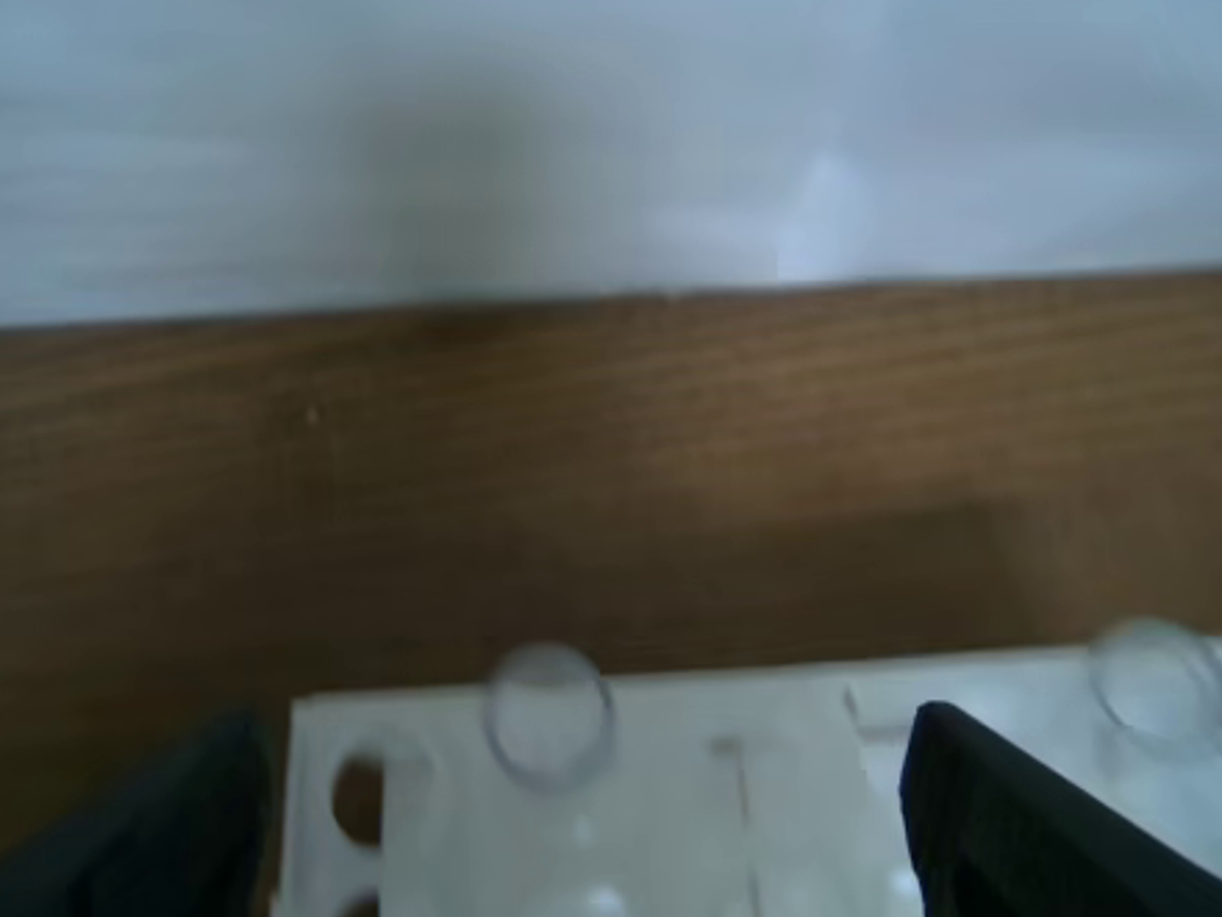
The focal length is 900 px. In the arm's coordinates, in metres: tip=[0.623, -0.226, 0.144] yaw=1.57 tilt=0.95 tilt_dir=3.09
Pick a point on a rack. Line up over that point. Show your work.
Rack: at (823, 801)
Going straight down, the gripper lands at: (574, 805)
Error right in the picture ≈ 0.040 m
Error up in the picture ≈ 0.002 m
Picture right, in the arm's axes = (cos(yaw), sin(yaw)) = (cos(1.57), sin(1.57)) = (0.001, 1.000)
Picture up, in the arm's axes = (-sin(yaw), cos(yaw)) = (-1.000, 0.001)
Move = error right × picture right + error up × picture up = 0.040 × (0.001, 1.000) + 0.002 × (-1.000, 0.001) = (-0.002, 0.040) m
Goal = tip + move = (0.623, -0.226) + (-0.002, 0.040) = (0.621, -0.186) m
Distance to move = √((-0.002)² + 0.040²) = 0.040 m
Lined up to begin with (within 0.02 m)? 0.040 ≥ 0.02, so no
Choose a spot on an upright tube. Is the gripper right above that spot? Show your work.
Upright tube: at (548, 712)
Going straight down, the gripper lands at: (574, 805)
Error right in the picture ≈ -0.005 m
Error up in the picture ≈ 0.015 m
Picture right, in the arm's axes = (cos(yaw), sin(yaw)) = (cos(1.57), sin(1.57)) = (0.001, 1.000)
Picture up, in the arm's axes = (-sin(yaw), cos(yaw)) = (-1.000, 0.001)
Move = error right × picture right + error up × picture up = -0.005 × (0.001, 1.000) + 0.015 × (-1.000, 0.001) = (-0.015, -0.005) m
Goal = tip + move = (0.623, -0.226) + (-0.015, -0.005) = (0.608, -0.231) m
Distance to move = √((-0.015)² + (-0.005)²) = 0.016 m
Lined up (within 0.02 m)? 0.016 < 0.02, so yes
